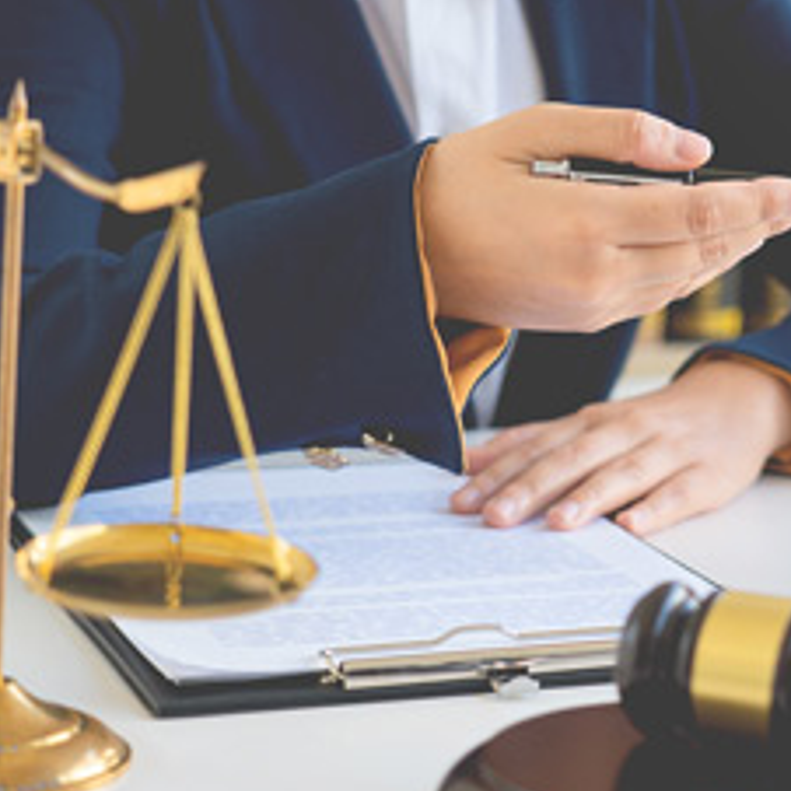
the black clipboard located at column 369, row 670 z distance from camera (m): 1.2
